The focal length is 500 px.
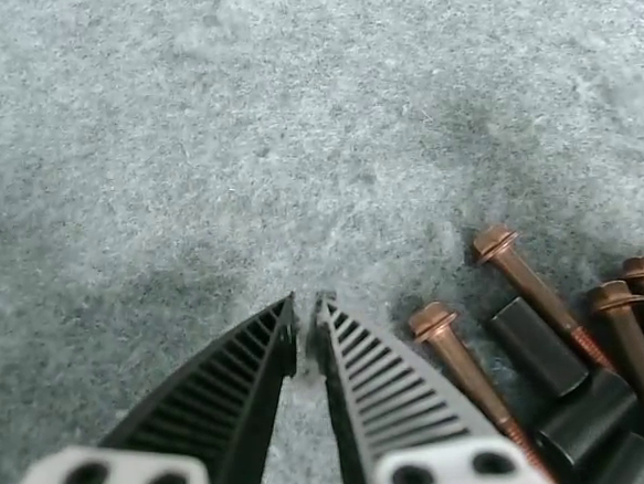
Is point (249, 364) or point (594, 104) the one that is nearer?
point (249, 364)

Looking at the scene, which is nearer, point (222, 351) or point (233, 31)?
point (222, 351)

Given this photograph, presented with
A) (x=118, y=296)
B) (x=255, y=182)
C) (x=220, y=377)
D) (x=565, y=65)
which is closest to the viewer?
(x=220, y=377)

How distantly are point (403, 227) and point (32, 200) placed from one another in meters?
0.16

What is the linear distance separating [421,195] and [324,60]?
0.295ft

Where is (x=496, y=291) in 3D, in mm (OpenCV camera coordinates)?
(70, 20, 200)

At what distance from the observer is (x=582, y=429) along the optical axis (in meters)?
0.17

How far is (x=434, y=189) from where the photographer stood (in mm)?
221

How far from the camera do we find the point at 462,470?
0.243 feet

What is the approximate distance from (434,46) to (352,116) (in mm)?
62

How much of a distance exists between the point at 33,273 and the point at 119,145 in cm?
6.8

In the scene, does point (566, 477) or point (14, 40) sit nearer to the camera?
point (566, 477)

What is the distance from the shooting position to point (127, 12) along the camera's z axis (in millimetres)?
265

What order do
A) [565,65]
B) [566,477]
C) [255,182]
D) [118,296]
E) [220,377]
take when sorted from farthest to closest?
[565,65] > [255,182] > [118,296] > [566,477] > [220,377]

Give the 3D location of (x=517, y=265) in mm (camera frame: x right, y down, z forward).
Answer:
(76, 9, 194)

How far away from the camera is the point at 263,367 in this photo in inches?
4.12

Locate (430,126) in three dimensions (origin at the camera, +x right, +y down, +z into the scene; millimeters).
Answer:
(51, -54, 236)

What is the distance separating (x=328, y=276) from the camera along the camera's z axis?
0.666 ft

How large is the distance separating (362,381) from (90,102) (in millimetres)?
207

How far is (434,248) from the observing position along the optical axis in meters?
0.21

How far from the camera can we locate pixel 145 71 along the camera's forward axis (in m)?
0.25

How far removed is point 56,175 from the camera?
221 mm

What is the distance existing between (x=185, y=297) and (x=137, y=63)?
5.10 inches
